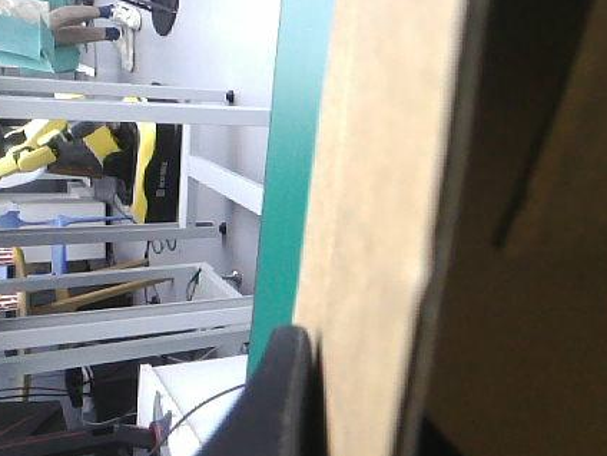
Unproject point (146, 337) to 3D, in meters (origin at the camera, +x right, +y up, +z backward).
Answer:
(-0.455, -0.317, -2.094)

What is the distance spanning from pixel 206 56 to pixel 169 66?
0.575m

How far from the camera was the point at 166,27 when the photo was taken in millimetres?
3582

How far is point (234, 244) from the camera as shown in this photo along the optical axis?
113.42 inches

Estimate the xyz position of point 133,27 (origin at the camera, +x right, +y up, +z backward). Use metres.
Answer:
(-0.998, 1.179, -4.146)

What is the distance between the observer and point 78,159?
319.8 centimetres

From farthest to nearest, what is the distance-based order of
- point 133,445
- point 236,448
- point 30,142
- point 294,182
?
1. point 30,142
2. point 133,445
3. point 294,182
4. point 236,448

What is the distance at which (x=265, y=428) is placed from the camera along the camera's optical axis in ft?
0.279

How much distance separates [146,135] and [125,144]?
222 millimetres

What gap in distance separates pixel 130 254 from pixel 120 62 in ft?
4.483

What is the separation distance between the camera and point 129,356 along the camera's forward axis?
2.061 metres

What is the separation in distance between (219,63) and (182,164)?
0.464 metres

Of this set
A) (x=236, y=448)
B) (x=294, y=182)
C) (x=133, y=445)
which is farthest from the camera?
(x=133, y=445)

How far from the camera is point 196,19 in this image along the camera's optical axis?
3.156 m

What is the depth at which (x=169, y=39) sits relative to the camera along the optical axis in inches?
139.73

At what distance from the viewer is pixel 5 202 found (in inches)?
135.31

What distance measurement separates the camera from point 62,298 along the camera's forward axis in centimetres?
319.7

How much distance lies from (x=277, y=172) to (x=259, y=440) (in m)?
0.516

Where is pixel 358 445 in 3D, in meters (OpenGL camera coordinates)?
(0.006, -0.025, -0.082)

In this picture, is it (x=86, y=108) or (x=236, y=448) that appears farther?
(x=86, y=108)

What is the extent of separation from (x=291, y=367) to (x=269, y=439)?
18 millimetres

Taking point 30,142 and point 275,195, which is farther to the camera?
point 30,142

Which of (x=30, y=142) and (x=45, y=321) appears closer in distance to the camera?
(x=45, y=321)
